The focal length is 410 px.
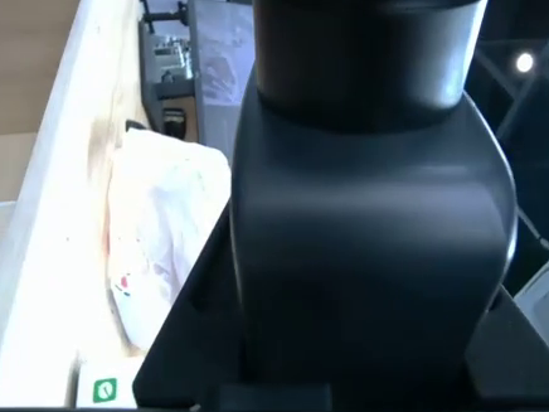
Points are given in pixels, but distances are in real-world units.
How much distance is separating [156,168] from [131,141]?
0.054m

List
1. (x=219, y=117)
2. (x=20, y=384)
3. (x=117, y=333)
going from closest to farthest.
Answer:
1. (x=20, y=384)
2. (x=117, y=333)
3. (x=219, y=117)

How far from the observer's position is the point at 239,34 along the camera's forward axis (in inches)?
44.10

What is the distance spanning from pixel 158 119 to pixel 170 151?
47.4cm

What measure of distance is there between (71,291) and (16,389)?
124 millimetres

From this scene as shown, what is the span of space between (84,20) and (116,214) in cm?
26.4

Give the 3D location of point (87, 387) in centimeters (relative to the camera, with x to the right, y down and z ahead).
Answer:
(-15.2, 14.8, 34.6)

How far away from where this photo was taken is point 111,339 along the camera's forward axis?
0.513m

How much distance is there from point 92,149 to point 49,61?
678 millimetres

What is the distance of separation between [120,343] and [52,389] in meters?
0.213

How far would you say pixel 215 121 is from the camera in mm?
982

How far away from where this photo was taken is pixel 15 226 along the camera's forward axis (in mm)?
326

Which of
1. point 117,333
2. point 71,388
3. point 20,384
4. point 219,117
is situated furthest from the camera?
point 219,117

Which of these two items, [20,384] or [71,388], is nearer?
[20,384]

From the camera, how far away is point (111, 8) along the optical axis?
0.720 m

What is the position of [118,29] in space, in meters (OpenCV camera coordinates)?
(-0.287, -0.327, 0.777)

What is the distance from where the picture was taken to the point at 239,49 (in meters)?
1.100

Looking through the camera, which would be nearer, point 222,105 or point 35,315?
point 35,315

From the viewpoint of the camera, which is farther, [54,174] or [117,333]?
[117,333]

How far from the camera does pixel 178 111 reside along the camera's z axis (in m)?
1.118

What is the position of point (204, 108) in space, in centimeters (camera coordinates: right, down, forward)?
(-16.4, -23.0, 98.6)

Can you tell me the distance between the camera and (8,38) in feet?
3.265

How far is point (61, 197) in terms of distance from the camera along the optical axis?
1.334 ft
